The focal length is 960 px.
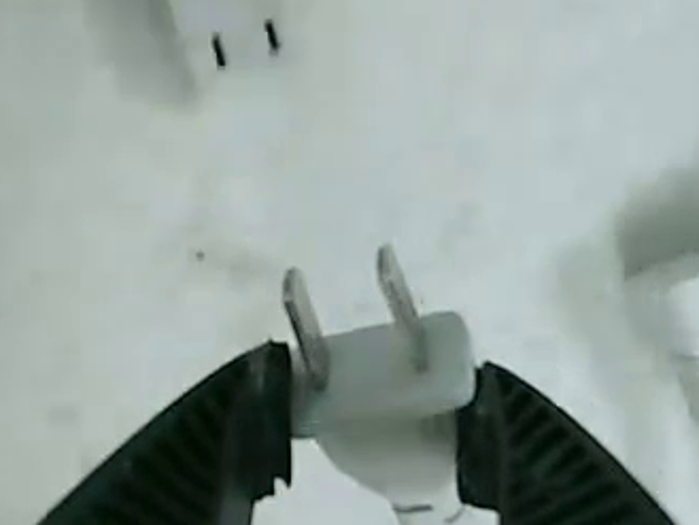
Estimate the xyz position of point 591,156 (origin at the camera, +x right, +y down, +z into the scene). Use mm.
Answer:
(63, -28, 248)

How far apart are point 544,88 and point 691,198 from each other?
0.163 ft

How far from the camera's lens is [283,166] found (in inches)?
9.27

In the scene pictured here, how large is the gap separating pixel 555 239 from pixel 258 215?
77 mm

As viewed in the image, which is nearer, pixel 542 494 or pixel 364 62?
pixel 542 494

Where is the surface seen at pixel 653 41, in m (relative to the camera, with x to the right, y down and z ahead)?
(0.079, -0.057, 0.248)

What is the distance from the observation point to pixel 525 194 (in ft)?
0.806

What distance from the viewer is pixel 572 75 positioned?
245mm

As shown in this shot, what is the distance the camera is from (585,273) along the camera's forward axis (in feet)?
0.819

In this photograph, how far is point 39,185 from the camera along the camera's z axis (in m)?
0.227

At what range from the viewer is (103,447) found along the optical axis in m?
0.232

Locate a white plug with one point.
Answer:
[391, 370]

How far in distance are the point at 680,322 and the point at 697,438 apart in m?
0.044

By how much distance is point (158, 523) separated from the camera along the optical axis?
0.099 meters

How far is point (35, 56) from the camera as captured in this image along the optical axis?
226mm

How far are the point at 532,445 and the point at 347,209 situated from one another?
0.134m
